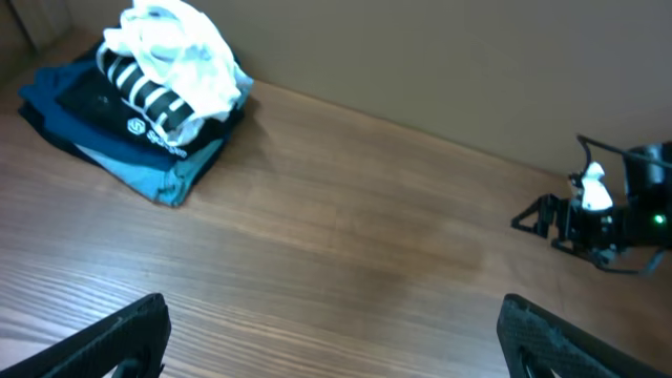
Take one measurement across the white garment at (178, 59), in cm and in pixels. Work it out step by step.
Real size ≈ 12.2 cm
Edge pixels: (160, 83), (209, 21)
Size in the image = sqrt((209 - 160)^2 + (83 - 21)^2) = 79 px
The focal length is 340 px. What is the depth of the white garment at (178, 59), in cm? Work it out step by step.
Distance = focal length * real size / size in the image = 340 * 12.2 / 79 = 52.5 cm
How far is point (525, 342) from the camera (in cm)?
8.2
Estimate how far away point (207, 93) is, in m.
0.518
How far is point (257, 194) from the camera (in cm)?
61.2
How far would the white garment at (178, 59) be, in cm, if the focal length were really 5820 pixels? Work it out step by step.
Distance = focal length * real size / size in the image = 5820 * 12.2 / 79 = 898.8 cm
